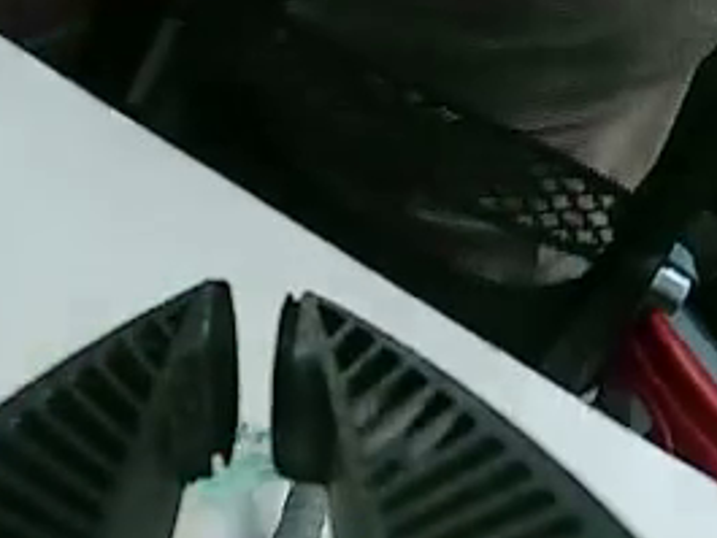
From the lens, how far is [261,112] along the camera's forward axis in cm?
106.3

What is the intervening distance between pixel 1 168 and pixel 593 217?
56.1 centimetres

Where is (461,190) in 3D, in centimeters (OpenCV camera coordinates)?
(8.7, -6.6, 103.0)

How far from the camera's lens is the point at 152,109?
107.1 centimetres

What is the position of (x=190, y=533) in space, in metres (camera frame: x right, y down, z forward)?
(-0.060, 0.094, 0.448)

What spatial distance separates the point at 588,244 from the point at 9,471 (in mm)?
935

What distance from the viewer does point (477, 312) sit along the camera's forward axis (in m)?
1.107

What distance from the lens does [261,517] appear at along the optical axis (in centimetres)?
47.0

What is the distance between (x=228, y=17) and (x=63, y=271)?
53.3 cm

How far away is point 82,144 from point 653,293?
54.9 centimetres

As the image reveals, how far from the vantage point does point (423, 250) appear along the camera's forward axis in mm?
1095

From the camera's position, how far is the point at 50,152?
23.56 inches

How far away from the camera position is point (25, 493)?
0.330 ft

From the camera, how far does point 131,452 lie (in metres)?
0.108

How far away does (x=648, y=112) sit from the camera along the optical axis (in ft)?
3.610

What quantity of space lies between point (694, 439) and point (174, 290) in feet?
3.217

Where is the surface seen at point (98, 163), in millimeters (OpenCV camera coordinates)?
(-132, -53, 612)
